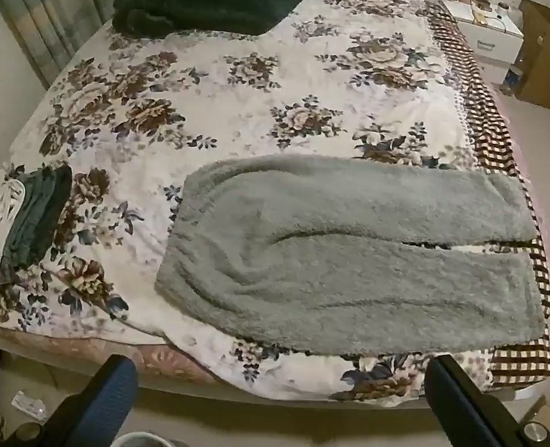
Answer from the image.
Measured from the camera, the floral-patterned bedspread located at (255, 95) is 967 mm away.
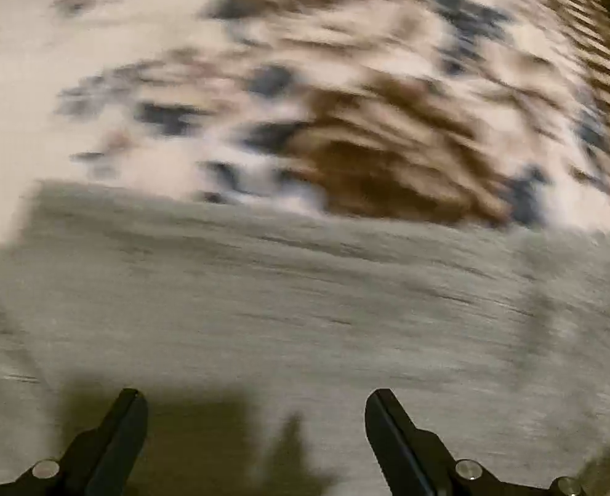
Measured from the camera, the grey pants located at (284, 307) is 192 mm away.
